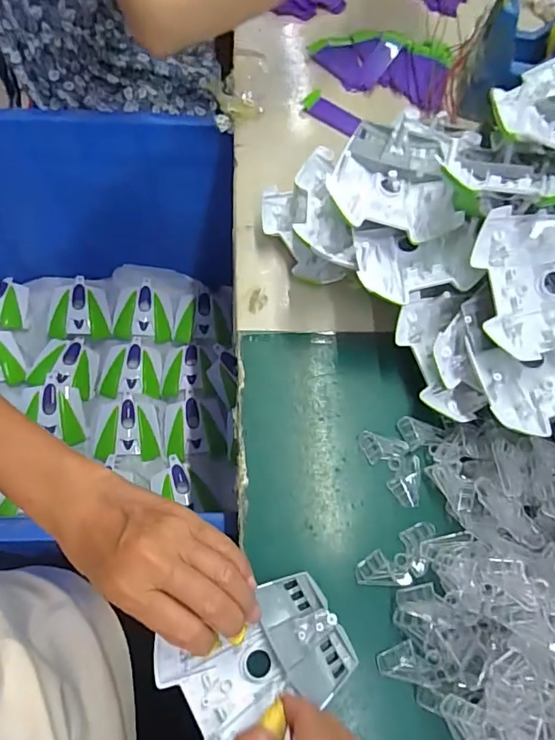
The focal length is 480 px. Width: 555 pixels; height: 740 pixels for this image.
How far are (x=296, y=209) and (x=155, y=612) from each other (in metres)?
0.342

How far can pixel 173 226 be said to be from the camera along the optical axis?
0.738 meters

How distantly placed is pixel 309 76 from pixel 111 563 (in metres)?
0.529

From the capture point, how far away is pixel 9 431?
311 millimetres

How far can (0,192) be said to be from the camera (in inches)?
26.39

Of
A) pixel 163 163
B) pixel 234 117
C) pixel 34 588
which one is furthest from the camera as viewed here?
pixel 163 163

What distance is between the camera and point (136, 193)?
2.234ft

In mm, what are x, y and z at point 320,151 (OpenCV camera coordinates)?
(34, -172, 400)

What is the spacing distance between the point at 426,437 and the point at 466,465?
0.116 feet

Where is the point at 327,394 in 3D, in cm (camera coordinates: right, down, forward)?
(4.0, 2.2, 38.4)

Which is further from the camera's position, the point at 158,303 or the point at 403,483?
the point at 158,303

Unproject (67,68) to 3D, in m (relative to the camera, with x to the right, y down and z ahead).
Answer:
(-0.256, -0.362, 0.627)

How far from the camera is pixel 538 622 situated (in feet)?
0.874

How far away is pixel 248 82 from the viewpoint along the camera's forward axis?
0.549 m

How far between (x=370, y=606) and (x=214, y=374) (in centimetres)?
48.6

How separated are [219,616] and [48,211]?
0.644 m

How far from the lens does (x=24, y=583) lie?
0.408 meters

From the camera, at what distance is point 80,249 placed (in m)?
0.780

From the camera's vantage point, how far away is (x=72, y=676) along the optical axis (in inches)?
14.07

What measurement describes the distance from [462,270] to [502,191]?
0.056m

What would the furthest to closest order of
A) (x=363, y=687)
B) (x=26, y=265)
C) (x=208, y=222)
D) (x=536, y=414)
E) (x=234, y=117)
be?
(x=26, y=265) > (x=208, y=222) > (x=234, y=117) > (x=536, y=414) > (x=363, y=687)

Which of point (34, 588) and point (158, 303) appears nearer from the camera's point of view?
point (34, 588)

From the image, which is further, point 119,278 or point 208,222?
point 119,278
